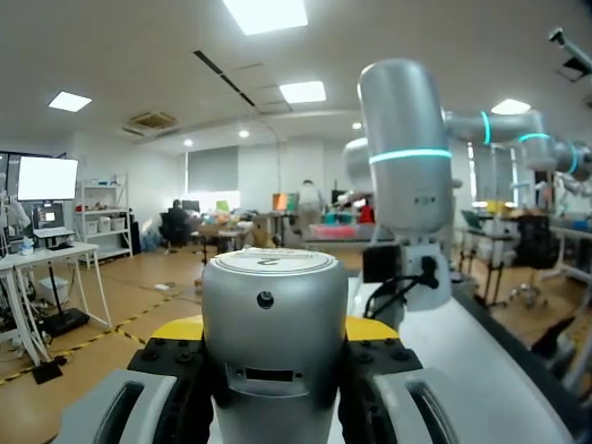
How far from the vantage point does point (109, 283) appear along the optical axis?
8.048ft

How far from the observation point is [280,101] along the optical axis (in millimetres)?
3479

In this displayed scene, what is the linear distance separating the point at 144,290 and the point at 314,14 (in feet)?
11.355

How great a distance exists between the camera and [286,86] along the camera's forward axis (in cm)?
293.0

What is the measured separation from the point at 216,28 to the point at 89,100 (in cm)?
222.8

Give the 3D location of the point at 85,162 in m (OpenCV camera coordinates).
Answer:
(-4.020, -1.121, 3.176)

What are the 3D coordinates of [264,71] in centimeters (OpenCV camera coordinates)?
(-36.1, -183.5, 250.7)

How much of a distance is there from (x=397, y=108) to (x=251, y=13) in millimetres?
1963

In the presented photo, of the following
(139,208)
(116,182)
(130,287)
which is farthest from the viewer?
(139,208)

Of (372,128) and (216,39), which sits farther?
(216,39)

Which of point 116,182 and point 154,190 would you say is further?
point 154,190

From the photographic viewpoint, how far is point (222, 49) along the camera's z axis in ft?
6.265

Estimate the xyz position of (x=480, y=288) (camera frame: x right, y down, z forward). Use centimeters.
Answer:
(208.4, 75.3, 203.2)

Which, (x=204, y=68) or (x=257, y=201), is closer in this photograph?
(x=204, y=68)

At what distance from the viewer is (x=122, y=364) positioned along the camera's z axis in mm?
1083

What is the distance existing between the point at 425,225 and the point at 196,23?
2.305 m

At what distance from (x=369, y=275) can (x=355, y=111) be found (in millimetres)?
4132

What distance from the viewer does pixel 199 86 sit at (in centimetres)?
265.8

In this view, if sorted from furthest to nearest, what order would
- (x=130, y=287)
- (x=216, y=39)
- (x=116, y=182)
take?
(x=116, y=182)
(x=130, y=287)
(x=216, y=39)

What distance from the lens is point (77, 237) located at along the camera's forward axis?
3.026 metres

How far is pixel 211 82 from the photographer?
2586 mm

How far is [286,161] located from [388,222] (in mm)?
4906

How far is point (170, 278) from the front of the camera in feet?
9.842
